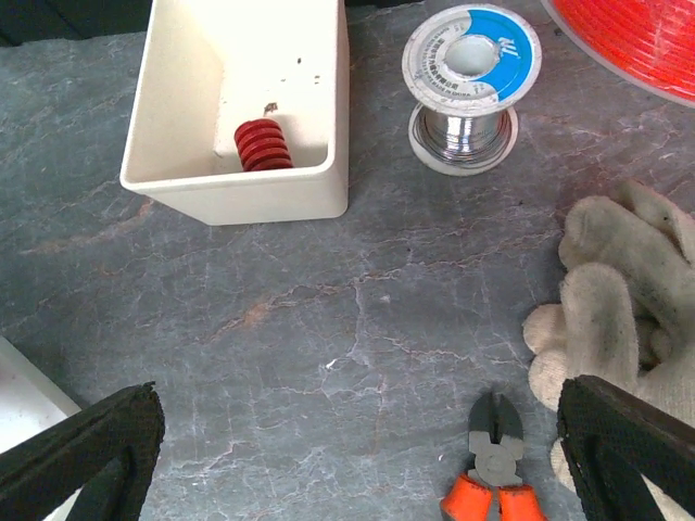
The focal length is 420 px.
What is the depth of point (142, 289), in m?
0.267
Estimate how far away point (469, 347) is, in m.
0.223
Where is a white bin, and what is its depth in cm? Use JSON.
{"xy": [223, 60], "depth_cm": 29.8}
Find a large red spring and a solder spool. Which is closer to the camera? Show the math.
Large red spring: pixel (258, 138), depth ~ 24.7 cm
Solder spool: pixel (471, 60), depth ~ 20.3 cm
Comparison: 20.3 < 24.7
Closer: solder spool
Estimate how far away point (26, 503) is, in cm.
6.0
